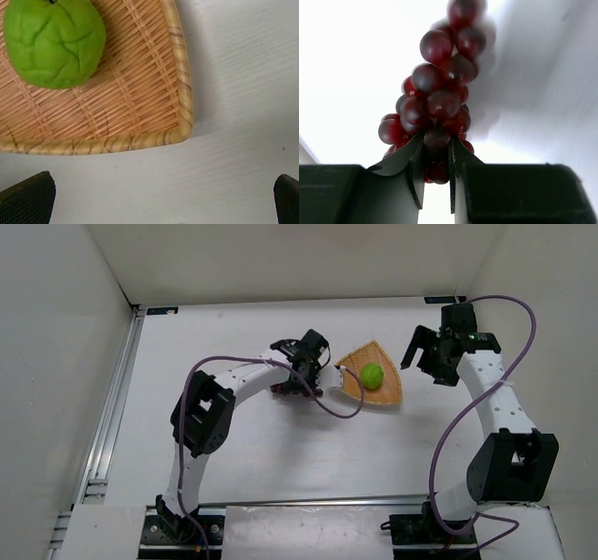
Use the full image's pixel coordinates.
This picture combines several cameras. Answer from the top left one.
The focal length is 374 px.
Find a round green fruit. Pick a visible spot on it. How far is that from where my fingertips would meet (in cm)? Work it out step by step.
Where the fingertips would meet: at (163, 178), depth ~ 14.9 cm
Round green fruit: at (55, 36), depth ~ 23.3 cm
Ahead = object depth - fingertip depth = 23.3 - 14.9 = 8.4 cm
Right of the fingertips ~ -7.1 cm
Down from the fingertips ~ -7.9 cm
Distance = sqrt(ahead**2 + right**2 + down**2) = sqrt(8.4**2 + (-7.1)**2 + (-7.9)**2) = 13.5 cm
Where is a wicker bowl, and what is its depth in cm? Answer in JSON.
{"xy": [133, 67], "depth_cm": 28.4}
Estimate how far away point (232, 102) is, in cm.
28.8
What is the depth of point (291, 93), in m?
0.276
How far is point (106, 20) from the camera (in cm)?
28.0
